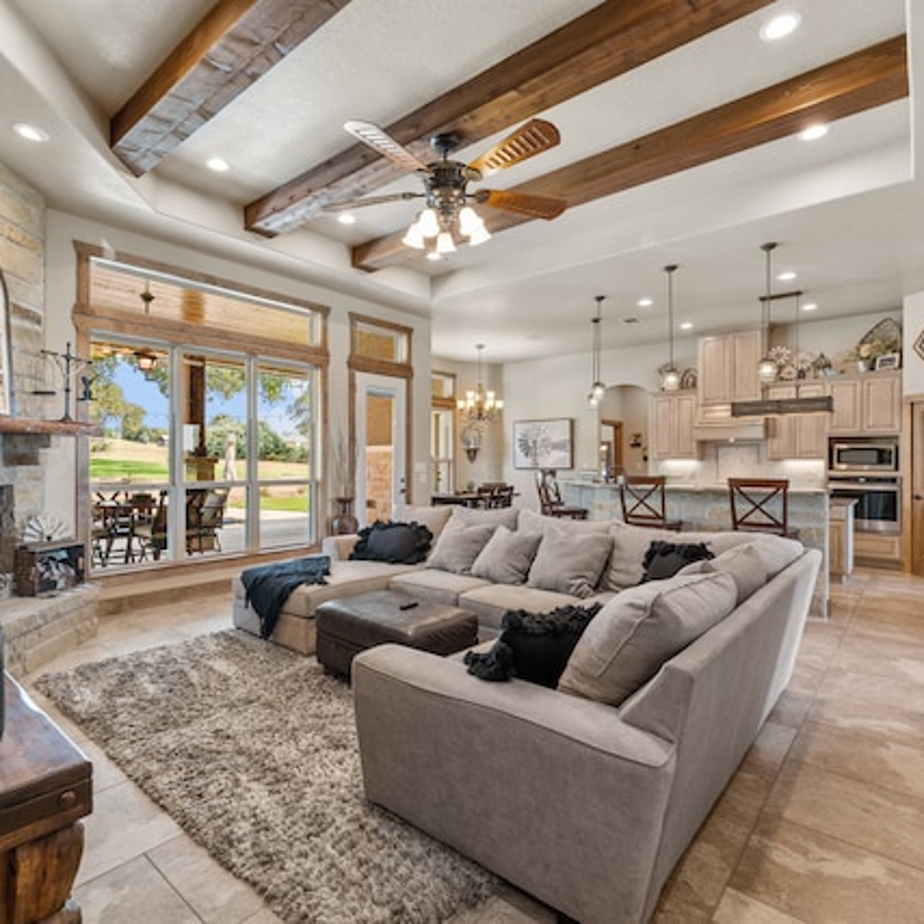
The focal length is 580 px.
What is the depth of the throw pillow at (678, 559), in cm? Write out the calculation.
Edge pixels: (641, 565), (713, 553)
Real size ≈ 40.4 cm
Size in pixels = sqrt((713 - 641)^2 + (565 - 553)^2) = 73 px
Distance = focal length * real size / size in pixels = 580 * 40.4 / 73 = 321.0 cm
